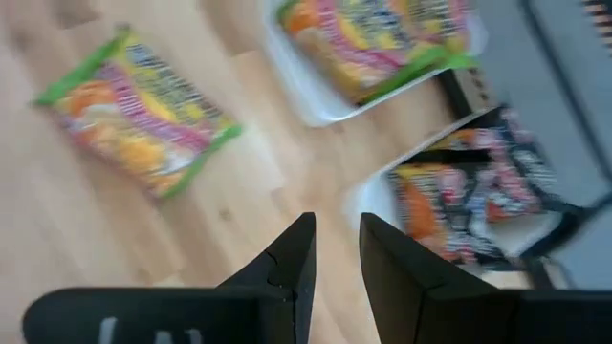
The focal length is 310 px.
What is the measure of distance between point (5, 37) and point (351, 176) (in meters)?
0.36

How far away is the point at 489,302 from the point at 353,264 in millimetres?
321

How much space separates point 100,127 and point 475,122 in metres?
0.35

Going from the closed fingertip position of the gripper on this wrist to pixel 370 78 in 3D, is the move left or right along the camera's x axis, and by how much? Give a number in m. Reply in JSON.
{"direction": "right", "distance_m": 0.048}

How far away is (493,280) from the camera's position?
38.7 centimetres

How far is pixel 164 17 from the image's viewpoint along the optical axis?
0.32 m

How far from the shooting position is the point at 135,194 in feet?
1.00

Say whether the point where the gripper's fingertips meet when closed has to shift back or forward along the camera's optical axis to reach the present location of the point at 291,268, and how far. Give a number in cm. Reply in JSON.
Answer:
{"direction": "back", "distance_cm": 4.3}

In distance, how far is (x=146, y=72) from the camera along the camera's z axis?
11.07 inches

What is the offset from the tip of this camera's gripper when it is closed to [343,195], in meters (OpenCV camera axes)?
(0.026, 0.006, 0.243)

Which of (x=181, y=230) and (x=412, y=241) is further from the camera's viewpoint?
(x=181, y=230)

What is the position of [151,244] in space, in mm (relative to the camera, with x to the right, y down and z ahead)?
(-158, 69, 305)

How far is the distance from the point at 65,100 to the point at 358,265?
32.4 centimetres

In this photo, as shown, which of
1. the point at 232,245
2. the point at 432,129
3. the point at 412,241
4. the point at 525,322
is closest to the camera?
the point at 525,322

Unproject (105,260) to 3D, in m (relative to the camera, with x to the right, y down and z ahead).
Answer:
(-0.197, 0.083, 0.295)

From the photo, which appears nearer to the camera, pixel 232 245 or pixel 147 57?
pixel 147 57

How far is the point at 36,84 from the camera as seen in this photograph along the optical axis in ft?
0.96

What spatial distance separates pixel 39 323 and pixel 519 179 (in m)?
0.36

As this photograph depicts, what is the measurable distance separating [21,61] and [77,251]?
0.614ft

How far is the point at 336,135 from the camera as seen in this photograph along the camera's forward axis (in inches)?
14.01

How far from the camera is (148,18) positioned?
1.043ft

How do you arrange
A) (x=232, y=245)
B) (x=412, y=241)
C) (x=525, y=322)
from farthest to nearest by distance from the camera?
(x=232, y=245), (x=412, y=241), (x=525, y=322)

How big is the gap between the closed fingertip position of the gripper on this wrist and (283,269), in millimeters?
47

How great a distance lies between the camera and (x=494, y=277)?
1.272 feet

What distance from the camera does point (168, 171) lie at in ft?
0.91

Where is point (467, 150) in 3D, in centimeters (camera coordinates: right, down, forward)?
(15.7, -2.4, 31.3)
